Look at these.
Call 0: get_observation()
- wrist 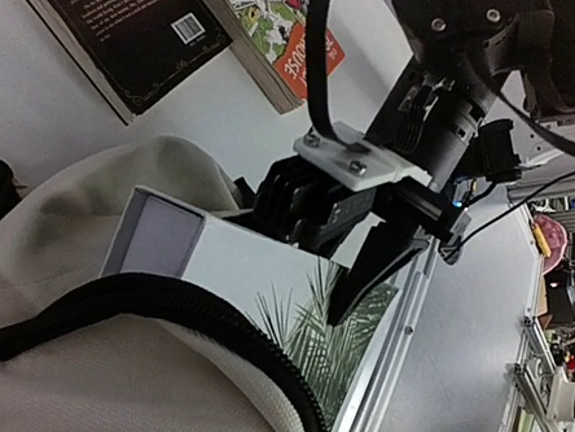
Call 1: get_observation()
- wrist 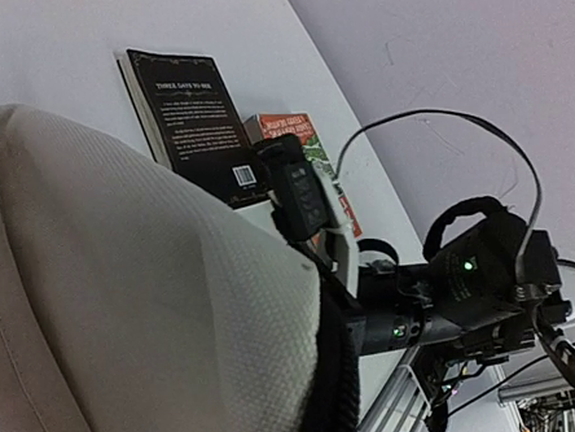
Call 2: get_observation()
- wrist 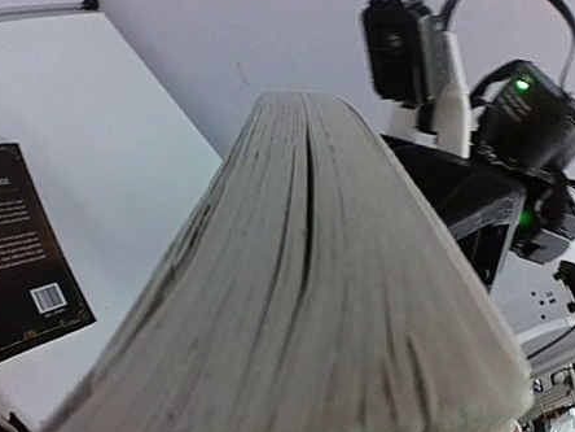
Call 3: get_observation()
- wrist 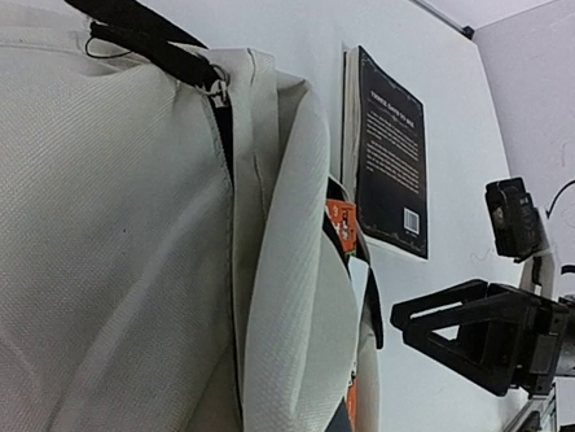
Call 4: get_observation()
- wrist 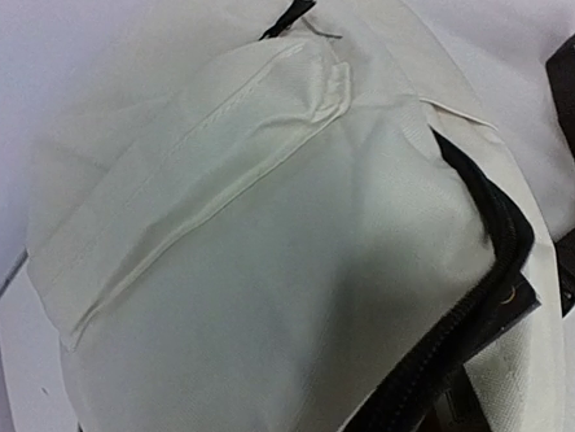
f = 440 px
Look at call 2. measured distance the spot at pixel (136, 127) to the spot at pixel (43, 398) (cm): 39.5
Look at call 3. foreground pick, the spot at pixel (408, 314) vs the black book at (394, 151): spot at pixel (408, 314)
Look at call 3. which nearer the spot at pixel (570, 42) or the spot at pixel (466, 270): spot at pixel (466, 270)
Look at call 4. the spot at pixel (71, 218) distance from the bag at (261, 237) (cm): 11.2
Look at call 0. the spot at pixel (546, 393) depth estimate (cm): 92.4
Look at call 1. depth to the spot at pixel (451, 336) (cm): 26.2
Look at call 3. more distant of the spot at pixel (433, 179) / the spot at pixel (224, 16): spot at pixel (433, 179)
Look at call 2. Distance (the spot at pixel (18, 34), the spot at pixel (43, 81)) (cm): 9.2
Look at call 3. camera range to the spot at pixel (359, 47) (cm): 45.9
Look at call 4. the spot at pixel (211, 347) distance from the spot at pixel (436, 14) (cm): 31.4
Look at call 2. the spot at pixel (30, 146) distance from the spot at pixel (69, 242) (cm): 12.4
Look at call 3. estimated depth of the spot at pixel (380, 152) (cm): 45.4
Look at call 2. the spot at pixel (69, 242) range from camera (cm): 40.8
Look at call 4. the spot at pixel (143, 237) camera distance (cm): 18.9
